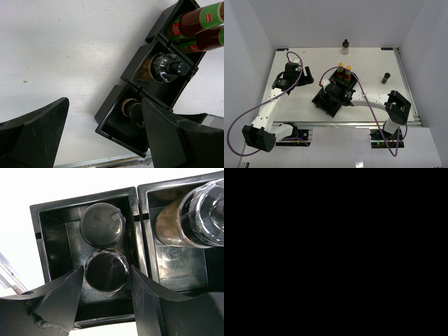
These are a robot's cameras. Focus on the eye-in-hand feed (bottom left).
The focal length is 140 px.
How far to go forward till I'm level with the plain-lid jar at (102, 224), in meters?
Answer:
0.015
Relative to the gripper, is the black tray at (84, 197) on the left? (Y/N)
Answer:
Y
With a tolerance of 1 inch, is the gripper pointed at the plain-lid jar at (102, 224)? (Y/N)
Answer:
N
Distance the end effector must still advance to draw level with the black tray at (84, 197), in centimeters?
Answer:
6.3
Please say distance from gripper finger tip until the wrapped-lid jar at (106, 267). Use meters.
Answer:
0.027
